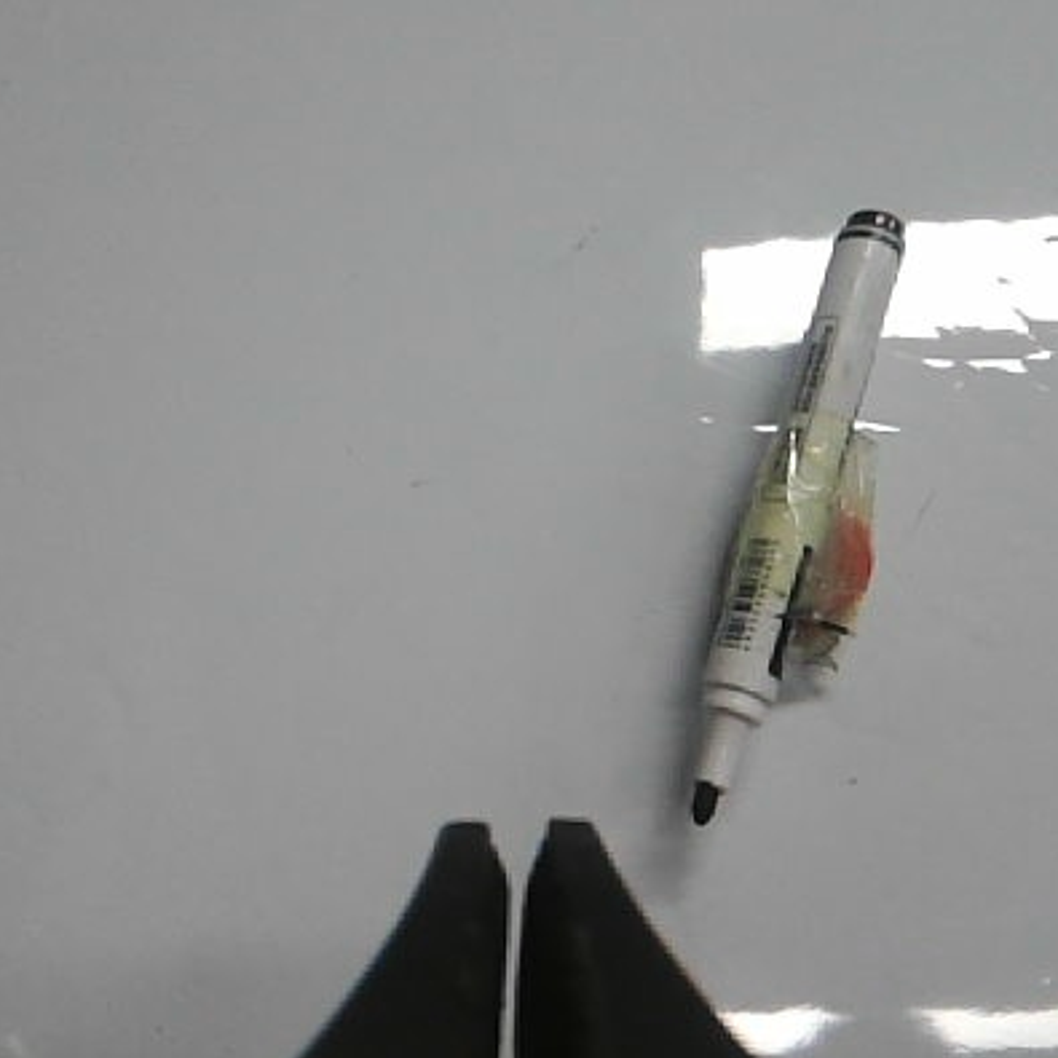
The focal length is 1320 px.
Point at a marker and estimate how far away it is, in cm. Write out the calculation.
Location: (791, 515)
Edges: (750, 504), (829, 529)
Size in the image = sqrt((829 - 750)**2 + (529 - 504)**2) = 83 px
Actual size ~ 1.7 cm
Distance from the camera = focal length * actual size / size in the image = 1320 * 1.7 / 83 = 27.0 cm
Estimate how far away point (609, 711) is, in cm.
28.1
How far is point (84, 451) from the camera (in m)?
0.30
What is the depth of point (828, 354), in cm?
28.2
